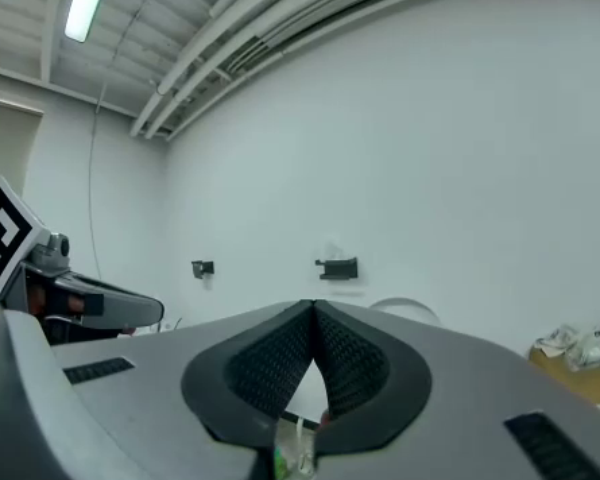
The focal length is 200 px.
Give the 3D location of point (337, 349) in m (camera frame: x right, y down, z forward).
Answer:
(0.017, 0.052, 0.091)

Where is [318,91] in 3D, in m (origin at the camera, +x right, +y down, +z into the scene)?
(0.095, -0.841, 0.960)

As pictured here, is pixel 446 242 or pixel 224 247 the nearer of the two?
pixel 446 242

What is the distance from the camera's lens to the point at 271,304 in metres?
1.179

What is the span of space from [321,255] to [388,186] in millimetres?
419

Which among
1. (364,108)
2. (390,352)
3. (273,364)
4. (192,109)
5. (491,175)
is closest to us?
(390,352)

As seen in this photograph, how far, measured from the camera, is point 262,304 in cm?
122.2

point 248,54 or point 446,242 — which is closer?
point 446,242

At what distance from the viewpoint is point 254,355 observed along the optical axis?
7.4cm

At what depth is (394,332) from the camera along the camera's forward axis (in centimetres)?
7.7

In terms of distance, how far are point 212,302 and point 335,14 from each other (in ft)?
7.320

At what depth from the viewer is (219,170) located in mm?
1481

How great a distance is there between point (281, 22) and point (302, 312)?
160.5 cm

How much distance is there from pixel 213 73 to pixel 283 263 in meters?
1.893

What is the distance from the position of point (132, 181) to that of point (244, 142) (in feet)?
5.083

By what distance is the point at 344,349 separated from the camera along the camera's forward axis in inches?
3.40

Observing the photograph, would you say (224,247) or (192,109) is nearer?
(224,247)

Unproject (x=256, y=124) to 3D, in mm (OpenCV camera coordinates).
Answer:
(-311, -775, 1242)

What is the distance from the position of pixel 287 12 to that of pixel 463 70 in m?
1.014

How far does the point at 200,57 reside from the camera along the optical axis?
3.570 feet

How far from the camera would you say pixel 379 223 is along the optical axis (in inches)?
32.35

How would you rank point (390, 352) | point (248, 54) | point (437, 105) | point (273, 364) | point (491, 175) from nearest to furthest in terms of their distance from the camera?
1. point (390, 352)
2. point (273, 364)
3. point (491, 175)
4. point (437, 105)
5. point (248, 54)

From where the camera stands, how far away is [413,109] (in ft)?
2.280
